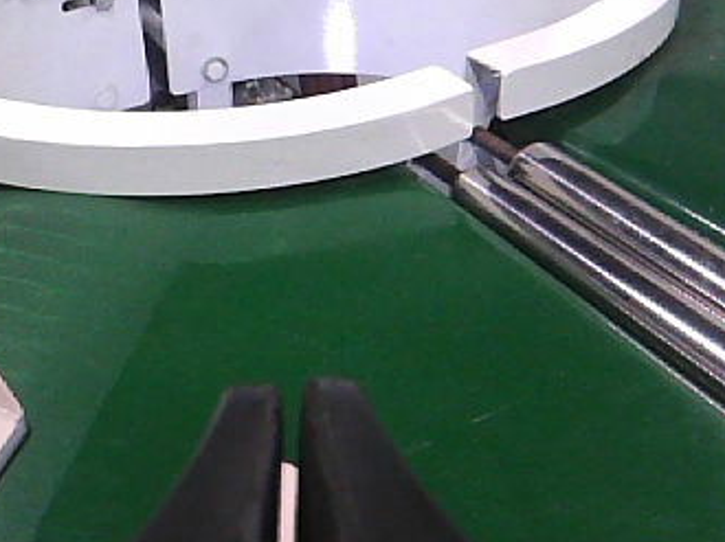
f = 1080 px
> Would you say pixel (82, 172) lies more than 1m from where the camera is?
No.
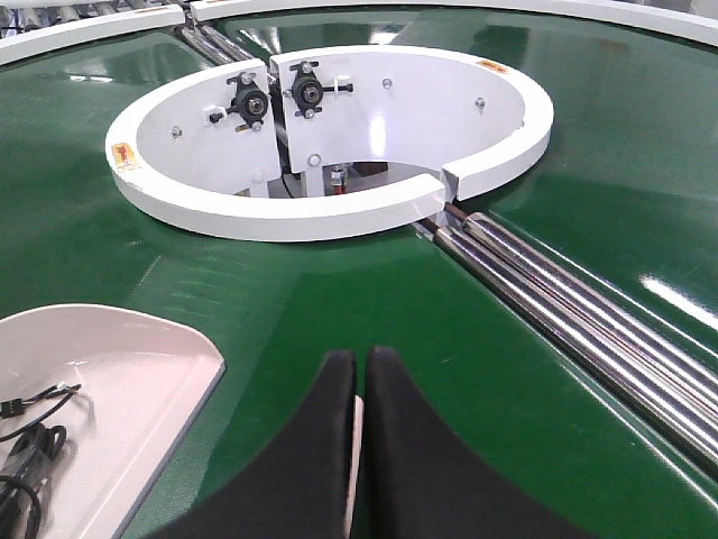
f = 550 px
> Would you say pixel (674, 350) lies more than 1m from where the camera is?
No.
